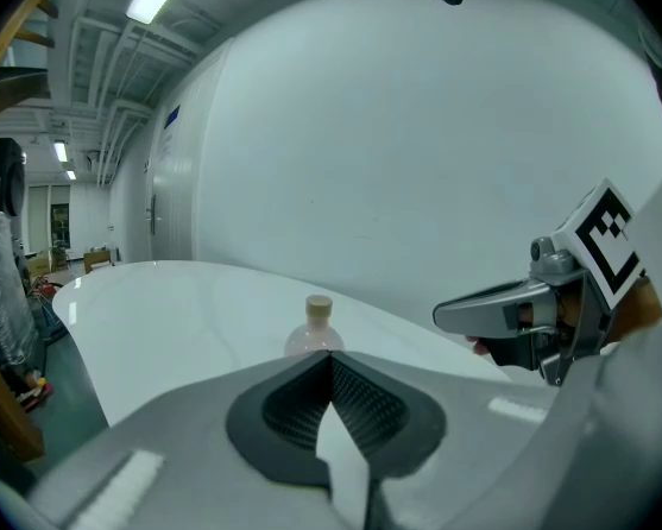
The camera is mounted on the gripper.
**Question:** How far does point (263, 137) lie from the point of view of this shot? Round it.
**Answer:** From where the picture was taken, point (263, 137) is about 54 centimeters away.

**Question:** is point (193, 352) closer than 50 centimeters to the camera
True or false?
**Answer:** True.

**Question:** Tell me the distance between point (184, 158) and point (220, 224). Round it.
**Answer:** A string stretched from point (184, 158) to point (220, 224) would measure 57 centimeters.

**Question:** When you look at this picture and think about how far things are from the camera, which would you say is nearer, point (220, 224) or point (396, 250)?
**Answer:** Between point (396, 250) and point (220, 224), the nearer to the camera turns out to be point (396, 250).

